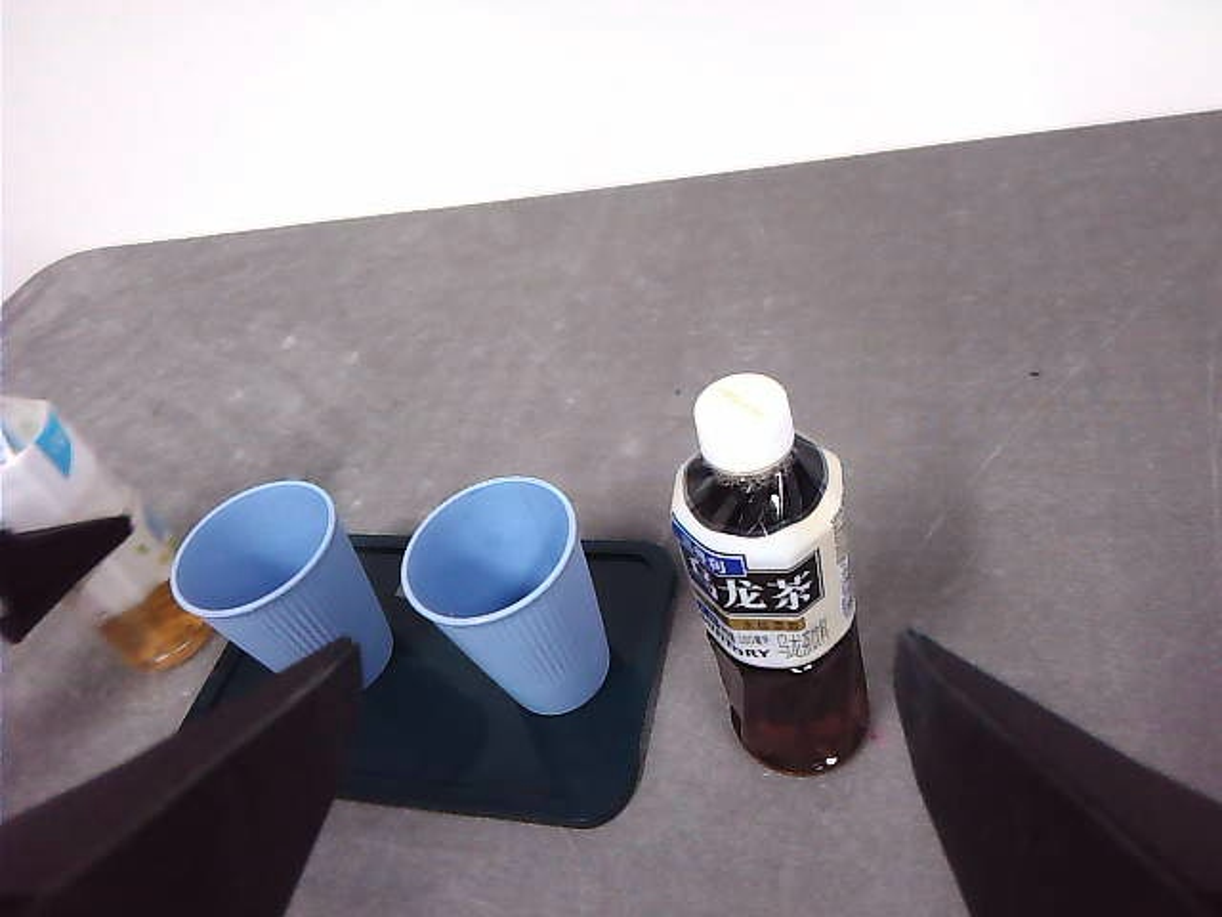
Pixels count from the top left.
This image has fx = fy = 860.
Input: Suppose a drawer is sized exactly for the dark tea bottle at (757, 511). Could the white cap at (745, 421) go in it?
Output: yes
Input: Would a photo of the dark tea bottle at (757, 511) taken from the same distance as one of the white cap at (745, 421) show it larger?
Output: yes
